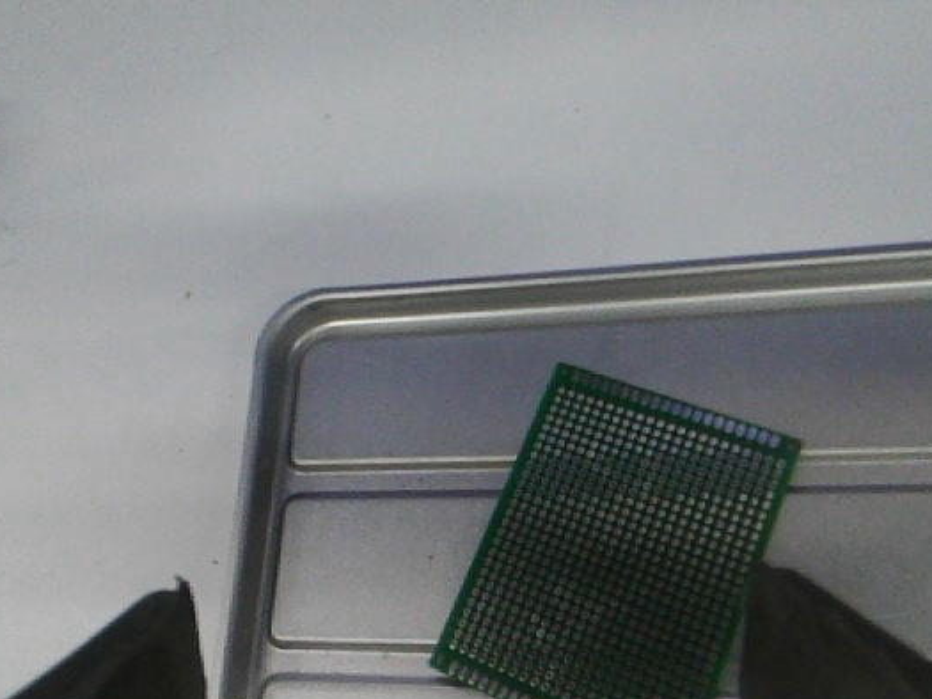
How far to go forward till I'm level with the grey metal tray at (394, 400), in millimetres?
120 millimetres.
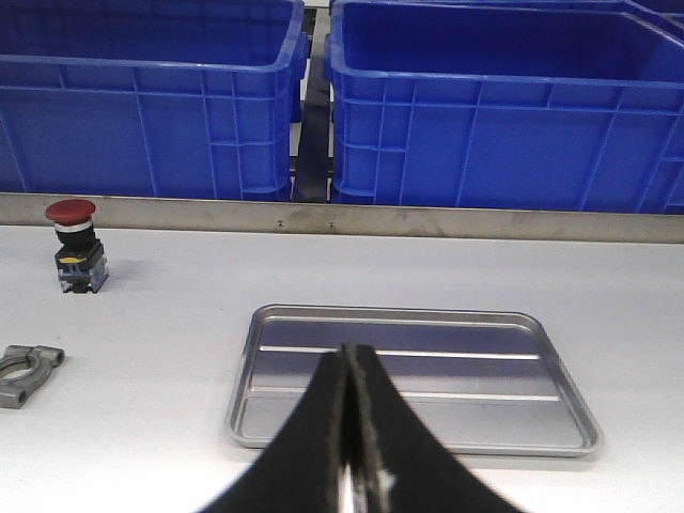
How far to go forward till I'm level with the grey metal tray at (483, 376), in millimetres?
232 millimetres.
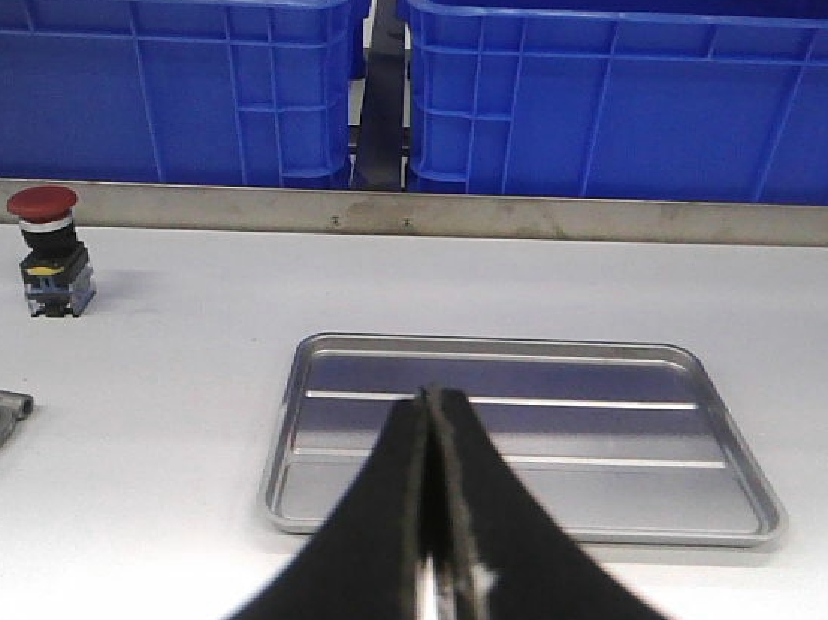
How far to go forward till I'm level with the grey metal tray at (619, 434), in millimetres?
232 millimetres.
